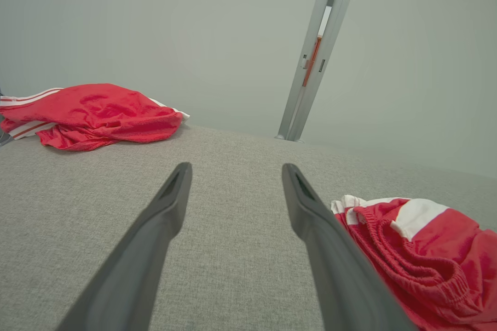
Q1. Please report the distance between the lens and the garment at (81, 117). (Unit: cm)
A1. 34.1 centimetres

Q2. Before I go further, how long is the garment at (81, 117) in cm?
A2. 26.2 centimetres

